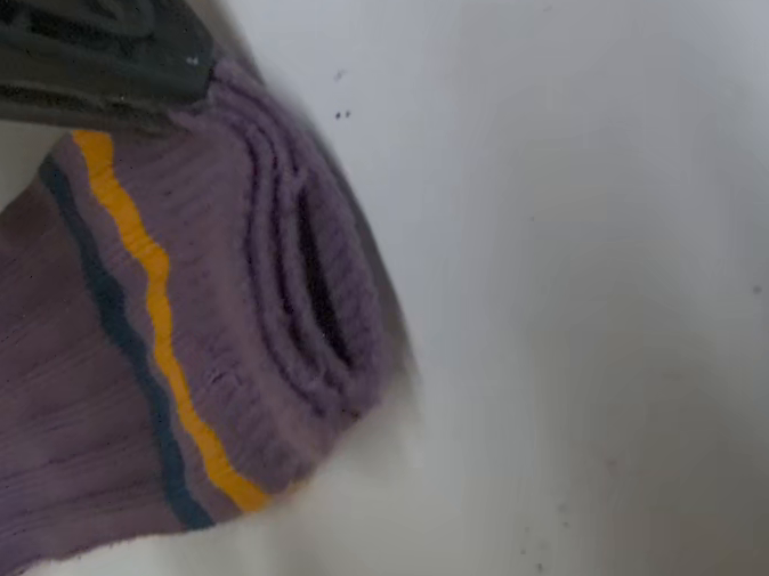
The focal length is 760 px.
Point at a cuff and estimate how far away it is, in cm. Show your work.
Position in the image: (324, 299)
Endpoints: (245, 254), (361, 228)
Size in pixels = sqrt((361 - 245)^2 + (254 - 228)^2) = 119 px
Physical size ≈ 2.1 cm
Distance from the camera = focal length * physical size / size in pixels = 760 * 2.1 / 119 = 13.4 cm
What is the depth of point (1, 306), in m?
0.203
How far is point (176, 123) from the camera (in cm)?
13.7
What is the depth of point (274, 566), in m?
0.170
